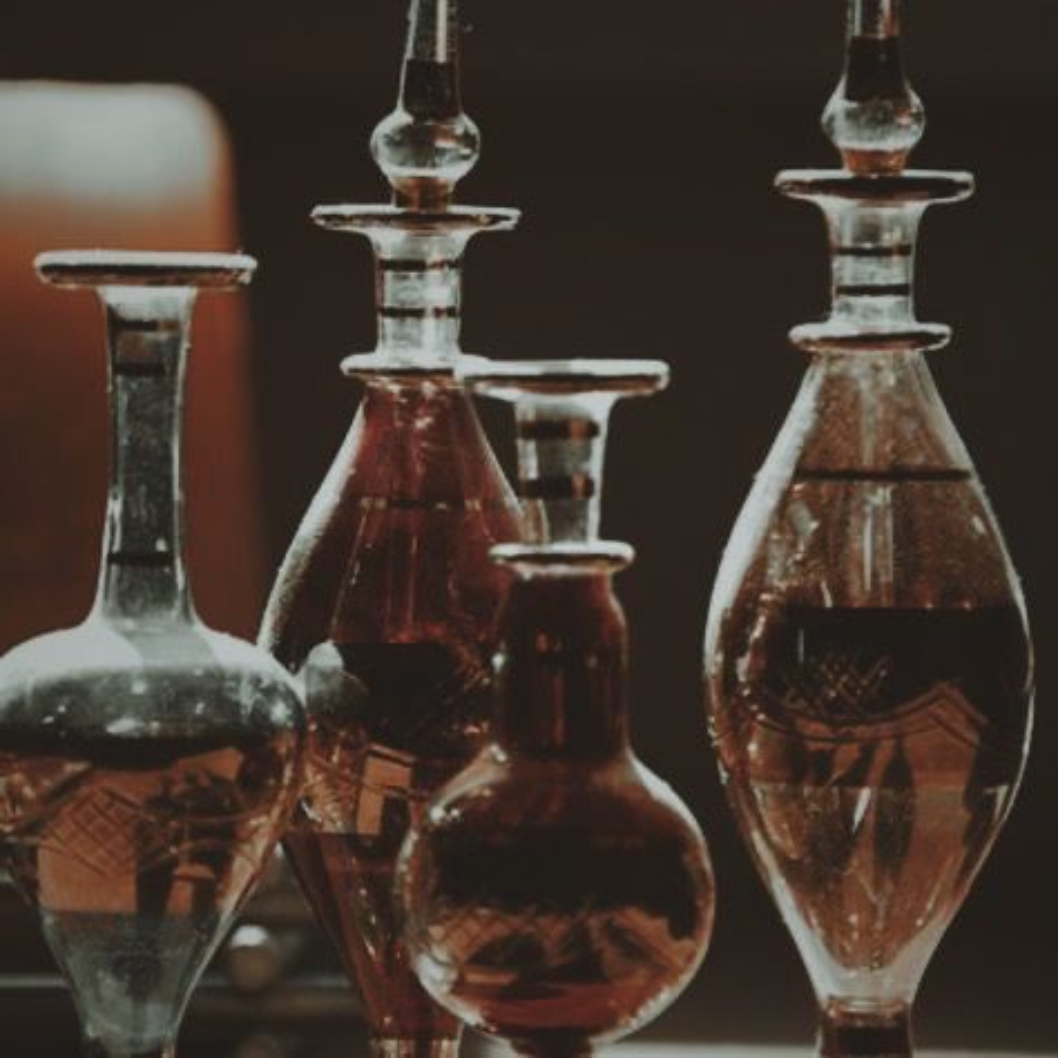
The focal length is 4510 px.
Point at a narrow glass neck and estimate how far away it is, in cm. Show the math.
Pixel: (146, 454)
Opposite edges: (143, 617), (148, 289)
Size in the image = √((148 − 143)² + (617 − 289)²) = 328 px
True size ≈ 4.2 cm
Distance from the camera = focal length × true size ÷ size in the image = 4510 × 4.2 ÷ 328 = 57.8 cm
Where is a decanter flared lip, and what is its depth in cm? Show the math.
Pixel: (143, 268)
Opposite edges: (34, 266), (255, 268)
Size in the image = √((255 − 34)² + (268 − 266)²) = 221 px
True size ≈ 2.8 cm
Distance from the camera = focal length × true size ÷ size in the image = 4510 × 2.8 ÷ 221 = 57.1 cm
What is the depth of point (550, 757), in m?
0.542
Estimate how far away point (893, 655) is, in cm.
57.5
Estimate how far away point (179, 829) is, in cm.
55.6
